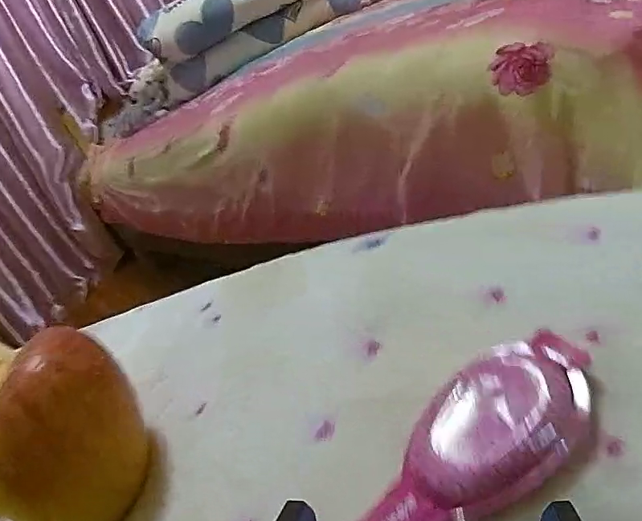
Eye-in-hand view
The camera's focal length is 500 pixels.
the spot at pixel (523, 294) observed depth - 16 cm
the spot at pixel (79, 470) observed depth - 16 cm
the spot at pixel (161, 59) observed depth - 145 cm
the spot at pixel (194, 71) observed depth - 146 cm
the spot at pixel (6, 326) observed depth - 193 cm
